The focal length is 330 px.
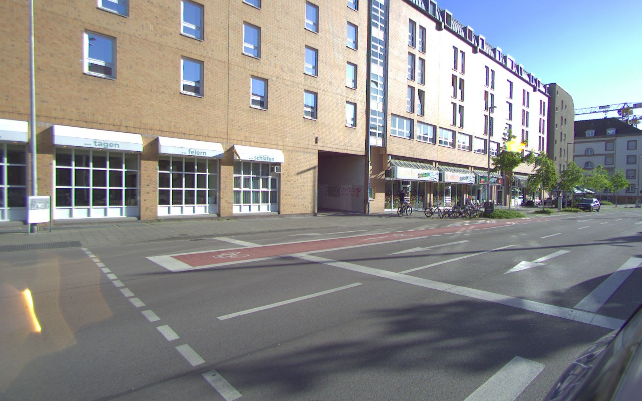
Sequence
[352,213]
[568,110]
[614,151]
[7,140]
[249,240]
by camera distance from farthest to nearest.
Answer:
[614,151], [568,110], [352,213], [7,140], [249,240]

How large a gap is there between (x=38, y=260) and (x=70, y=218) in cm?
704

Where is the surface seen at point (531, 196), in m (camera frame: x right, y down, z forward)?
(32.67, 0.02, 50.55)

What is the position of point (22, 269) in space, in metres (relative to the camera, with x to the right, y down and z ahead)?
(-5.98, 1.42, 6.74)

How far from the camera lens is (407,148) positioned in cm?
2867

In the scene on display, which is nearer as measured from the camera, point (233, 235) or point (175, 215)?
point (233, 235)

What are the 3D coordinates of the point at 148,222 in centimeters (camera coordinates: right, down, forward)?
(-764, 111, 1511)

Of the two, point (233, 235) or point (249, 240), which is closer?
point (249, 240)

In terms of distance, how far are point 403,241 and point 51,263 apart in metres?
9.70

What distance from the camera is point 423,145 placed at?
3040 cm

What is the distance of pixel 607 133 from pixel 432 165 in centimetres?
7355

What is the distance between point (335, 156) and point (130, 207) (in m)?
16.8

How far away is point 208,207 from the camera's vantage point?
57.7ft

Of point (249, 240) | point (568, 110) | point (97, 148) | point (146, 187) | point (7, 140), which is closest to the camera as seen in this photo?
point (249, 240)

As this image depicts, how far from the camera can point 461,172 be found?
112 feet

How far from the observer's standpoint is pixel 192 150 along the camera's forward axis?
1631 cm

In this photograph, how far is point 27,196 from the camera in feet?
36.8

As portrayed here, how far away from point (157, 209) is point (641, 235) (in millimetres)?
20688

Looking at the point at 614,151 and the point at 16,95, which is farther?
the point at 614,151

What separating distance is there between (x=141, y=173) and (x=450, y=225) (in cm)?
1542

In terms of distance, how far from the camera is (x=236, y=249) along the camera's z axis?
930 cm

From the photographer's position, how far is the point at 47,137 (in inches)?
513

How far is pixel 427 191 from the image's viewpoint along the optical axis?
3248 cm
